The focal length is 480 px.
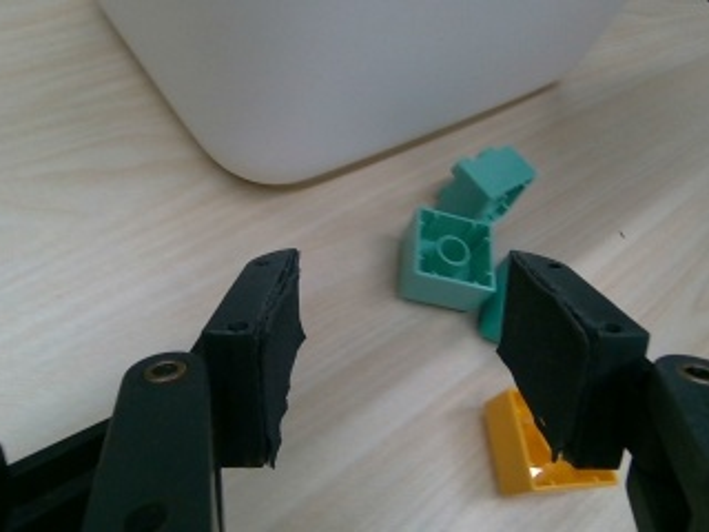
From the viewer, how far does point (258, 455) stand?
0.257 feet

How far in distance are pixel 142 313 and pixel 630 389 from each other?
0.479ft

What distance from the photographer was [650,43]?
367 millimetres

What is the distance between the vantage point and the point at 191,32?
0.147 meters

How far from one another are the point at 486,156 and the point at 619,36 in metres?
0.249

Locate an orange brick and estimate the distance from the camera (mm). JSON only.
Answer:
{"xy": [519, 451], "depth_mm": 150}

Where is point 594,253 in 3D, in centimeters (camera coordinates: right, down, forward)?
(11.8, -0.6, 23.3)

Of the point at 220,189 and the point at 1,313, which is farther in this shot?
the point at 220,189

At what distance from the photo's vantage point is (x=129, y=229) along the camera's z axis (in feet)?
0.584

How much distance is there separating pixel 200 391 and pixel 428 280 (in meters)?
0.121

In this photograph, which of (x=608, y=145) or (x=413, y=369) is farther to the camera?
(x=608, y=145)

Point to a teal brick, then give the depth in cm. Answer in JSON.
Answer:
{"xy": [448, 260], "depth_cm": 18.0}

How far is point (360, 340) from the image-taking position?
0.584ft

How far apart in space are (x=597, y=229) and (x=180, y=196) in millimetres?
199

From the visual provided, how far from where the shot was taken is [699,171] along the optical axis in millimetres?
293

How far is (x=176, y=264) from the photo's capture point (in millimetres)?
175

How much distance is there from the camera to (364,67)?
0.515 ft

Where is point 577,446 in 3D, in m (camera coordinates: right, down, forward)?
(0.036, 0.029, 0.076)

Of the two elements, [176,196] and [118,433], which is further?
[176,196]
